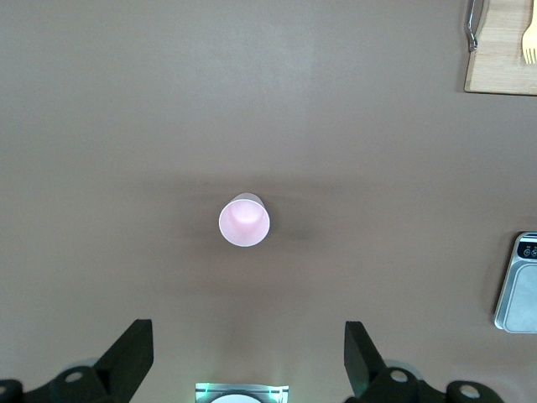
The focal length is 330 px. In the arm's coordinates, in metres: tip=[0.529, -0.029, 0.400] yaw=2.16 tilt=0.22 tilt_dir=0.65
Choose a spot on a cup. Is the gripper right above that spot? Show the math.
Cup: pixel (245, 222)
Going straight down, the gripper lands at: (261, 169)
Offset right in the picture ≈ -0.028 m
Offset up in the picture ≈ -0.083 m
Picture right, in the arm's axes = (cos(yaw), sin(yaw)) = (cos(2.16), sin(2.16)) = (-0.556, 0.831)
Picture up, in the arm's axes = (-sin(yaw), cos(yaw)) = (-0.831, -0.556)
Move = offset right * picture right + offset up * picture up = -0.028 * (-0.556, 0.831) + (-0.083) * (-0.831, -0.556) = (0.085, 0.023) m
Goal = tip + move = (0.529, -0.029) + (0.085, 0.023) = (0.614, -0.006) m
Length of the move = sqrt(0.085^2 + 0.023^2) = 0.088 m
Lined up (within 0.02 m)? 0.088 >= 0.02, so no
